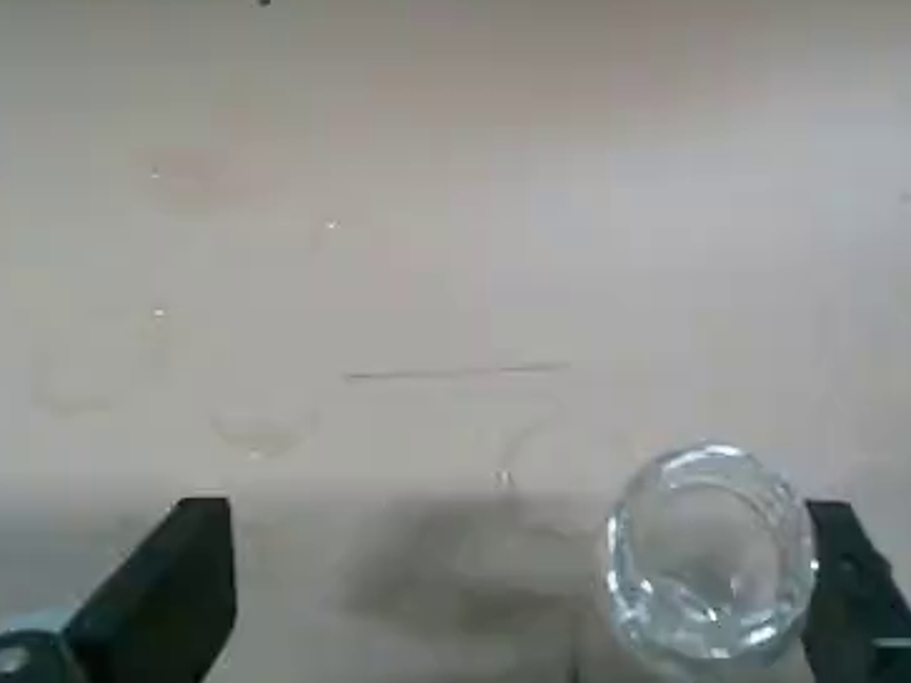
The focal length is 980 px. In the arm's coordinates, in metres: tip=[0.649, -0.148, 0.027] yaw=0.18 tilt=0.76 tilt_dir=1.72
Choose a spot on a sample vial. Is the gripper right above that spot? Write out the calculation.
Sample vial: at (702, 589)
Where the gripper would land: (528, 561)
Gap right in the image: about 0.024 m
Gap up in the image: about -0.017 m
Image right, in the arm's axes = (cos(yaw), sin(yaw)) = (cos(0.18), sin(0.18)) = (0.984, 0.179)
Image up, in the arm's axes = (-sin(yaw), cos(yaw)) = (-0.179, 0.984)
Move = gap right * image right + gap up * image up = 0.024 * (0.984, 0.179) + (-0.017) * (-0.179, 0.984) = (0.027, -0.012) m
Target = tip + move = (0.649, -0.148) + (0.027, -0.012) = (0.676, -0.160) m
Distance to move = sqrt(0.027^2 + (-0.012)^2) = 0.030 m
Lined up (within 0.02 m)? 0.030 >= 0.02, so no
